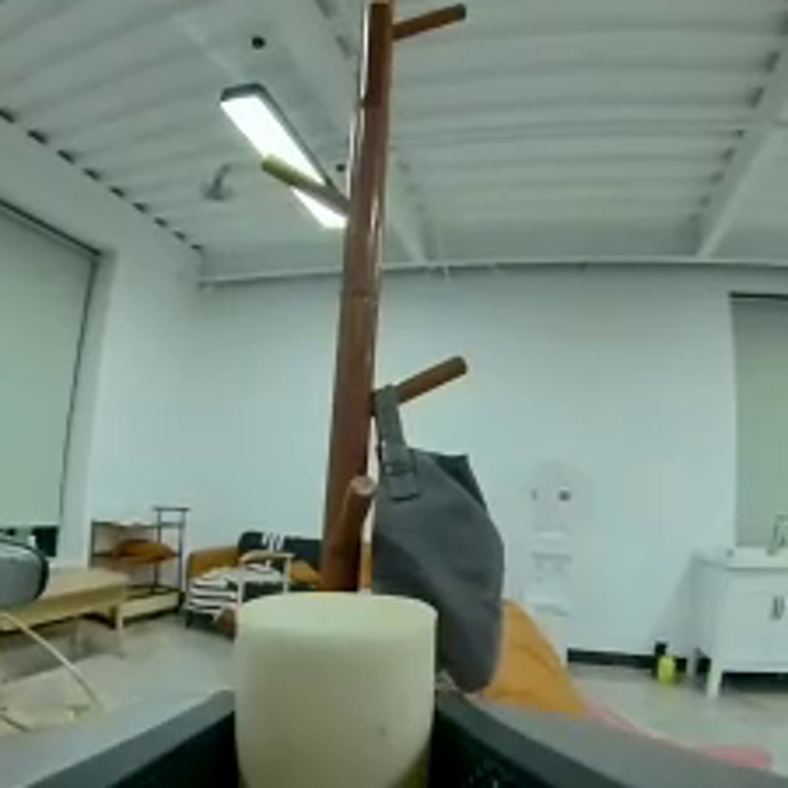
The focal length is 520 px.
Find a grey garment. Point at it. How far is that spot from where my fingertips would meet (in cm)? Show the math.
Where the fingertips would meet: pixel (312, 684), depth ≈ 10.7 cm
Grey garment: pixel (439, 548), depth ≈ 36.0 cm
Forward = object depth − fingertip depth = 36.0 − 10.7 = 25.3 cm
Right of the fingertips ≈ 7.3 cm
Down from the fingertips ≈ 2.5 cm
Straight-line distance = √(forward² + right² + down²) = √(25.3² + 7.3² + 2.5²) = 26.5 cm
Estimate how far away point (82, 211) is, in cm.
300.4
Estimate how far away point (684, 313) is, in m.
3.072
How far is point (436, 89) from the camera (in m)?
2.124
